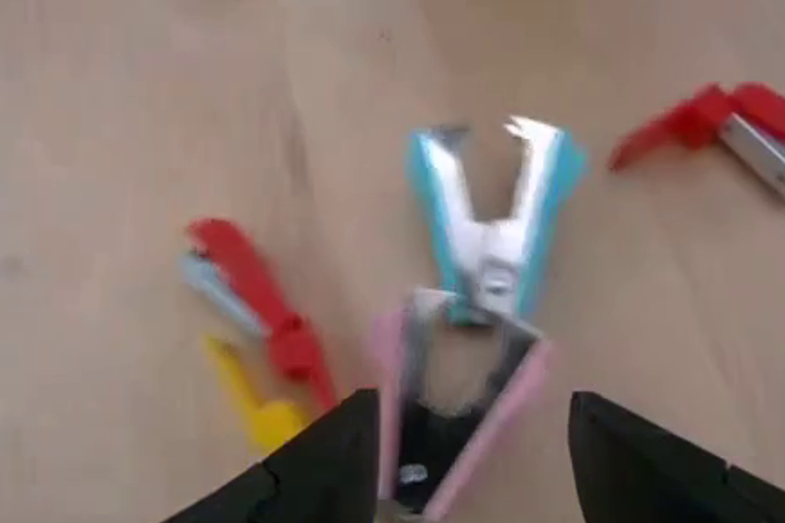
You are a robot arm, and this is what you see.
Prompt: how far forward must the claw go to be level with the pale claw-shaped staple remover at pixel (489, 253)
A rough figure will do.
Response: 6 cm

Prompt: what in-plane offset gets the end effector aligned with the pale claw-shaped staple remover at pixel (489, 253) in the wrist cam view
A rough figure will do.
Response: right by 1 cm, then up by 2 cm

